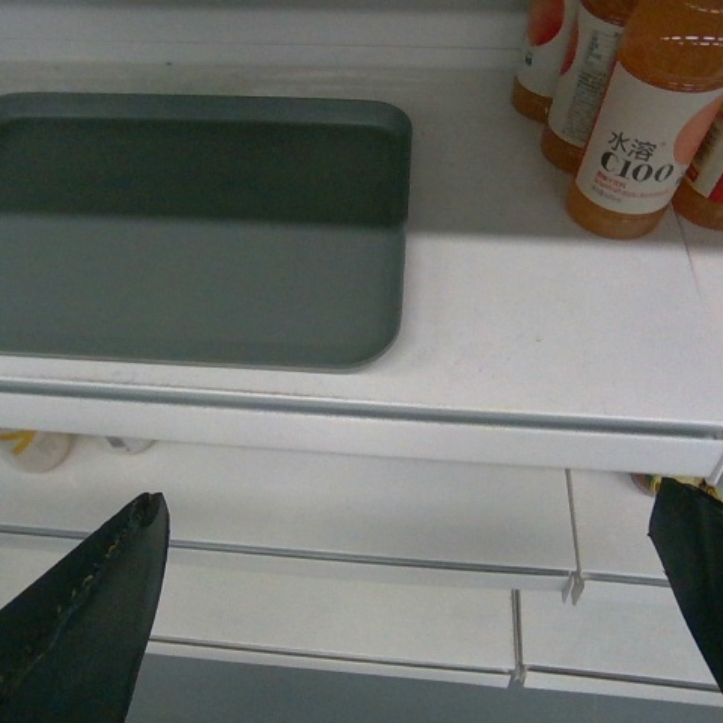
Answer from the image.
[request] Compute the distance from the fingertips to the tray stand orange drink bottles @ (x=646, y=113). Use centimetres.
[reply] ~31.3 cm
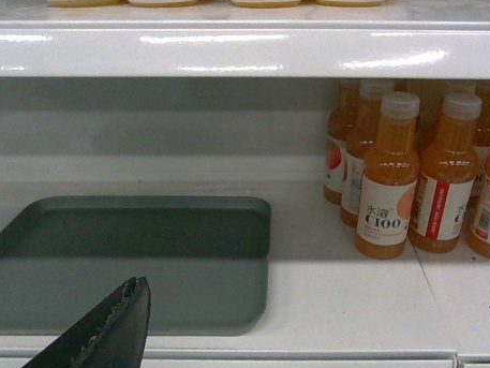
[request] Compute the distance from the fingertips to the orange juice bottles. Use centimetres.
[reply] ~43.3 cm
